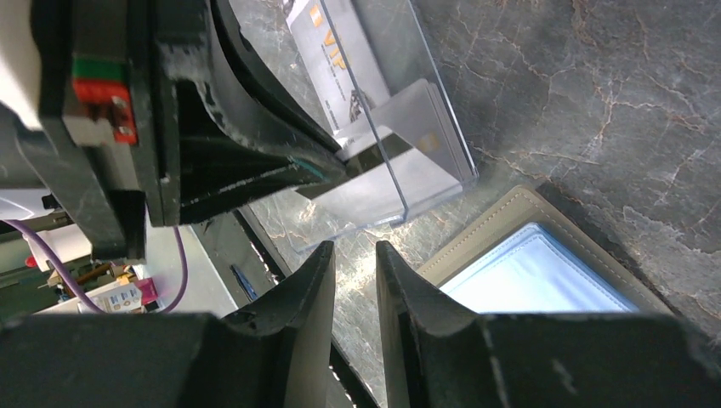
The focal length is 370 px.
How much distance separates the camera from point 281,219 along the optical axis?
33.9cm

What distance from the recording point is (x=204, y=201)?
147 millimetres

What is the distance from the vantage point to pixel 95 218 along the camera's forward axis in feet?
0.33

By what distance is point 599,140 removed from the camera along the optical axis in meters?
0.15

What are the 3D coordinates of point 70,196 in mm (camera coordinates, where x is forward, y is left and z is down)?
(87, 69, -2)

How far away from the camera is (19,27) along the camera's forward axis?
0.193 feet

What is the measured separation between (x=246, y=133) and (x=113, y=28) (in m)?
0.04

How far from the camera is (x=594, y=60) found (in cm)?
14.0

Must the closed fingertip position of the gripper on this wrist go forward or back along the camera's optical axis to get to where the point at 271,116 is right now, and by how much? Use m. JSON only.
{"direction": "back", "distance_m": 0.023}

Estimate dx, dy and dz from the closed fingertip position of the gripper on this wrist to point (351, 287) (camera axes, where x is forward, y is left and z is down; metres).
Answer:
(0.140, 0.004, 0.048)

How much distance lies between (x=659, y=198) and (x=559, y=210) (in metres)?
0.04

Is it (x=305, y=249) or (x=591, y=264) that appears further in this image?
(x=305, y=249)

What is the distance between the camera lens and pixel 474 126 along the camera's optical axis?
18.2 cm

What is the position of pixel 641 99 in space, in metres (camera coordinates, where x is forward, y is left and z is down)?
(0.133, -0.104, -0.039)

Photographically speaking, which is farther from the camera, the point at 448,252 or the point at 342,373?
the point at 342,373

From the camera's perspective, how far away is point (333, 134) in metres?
0.26

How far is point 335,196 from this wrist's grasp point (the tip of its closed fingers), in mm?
51

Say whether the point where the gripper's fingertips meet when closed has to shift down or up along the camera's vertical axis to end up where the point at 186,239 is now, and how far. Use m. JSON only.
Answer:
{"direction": "down", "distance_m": 0.032}

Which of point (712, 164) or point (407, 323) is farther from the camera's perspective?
point (712, 164)

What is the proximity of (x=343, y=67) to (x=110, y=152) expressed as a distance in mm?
173

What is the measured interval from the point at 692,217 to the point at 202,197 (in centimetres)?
18.0

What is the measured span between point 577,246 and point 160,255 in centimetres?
68.7

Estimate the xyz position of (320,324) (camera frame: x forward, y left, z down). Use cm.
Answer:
(9.1, 0.9, 2.9)

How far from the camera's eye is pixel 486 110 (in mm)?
175

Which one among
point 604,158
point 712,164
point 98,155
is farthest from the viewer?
point 604,158

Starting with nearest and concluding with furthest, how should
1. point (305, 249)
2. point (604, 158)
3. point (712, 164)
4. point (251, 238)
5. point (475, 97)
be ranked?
point (712, 164)
point (604, 158)
point (475, 97)
point (305, 249)
point (251, 238)

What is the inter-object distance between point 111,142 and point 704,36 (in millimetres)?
172
